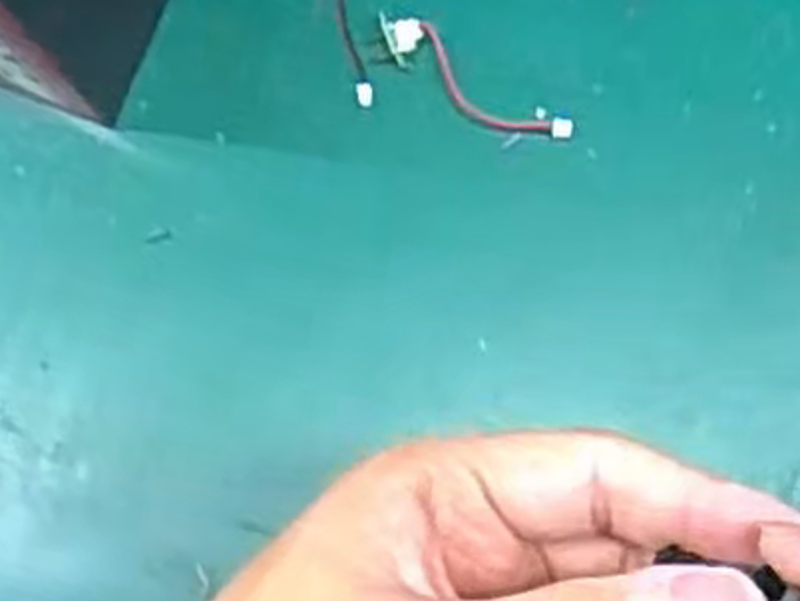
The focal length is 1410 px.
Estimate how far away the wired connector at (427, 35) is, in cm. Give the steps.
Endpoints: (382, 15), (564, 140)
True span ~ 5.7 cm
Apparent span = sqrt((564 - 382)**2 + (140 - 15)**2) = 221 px
Depth = focal length * true span / apparent span = 1410 * 5.7 / 221 = 36.4 cm
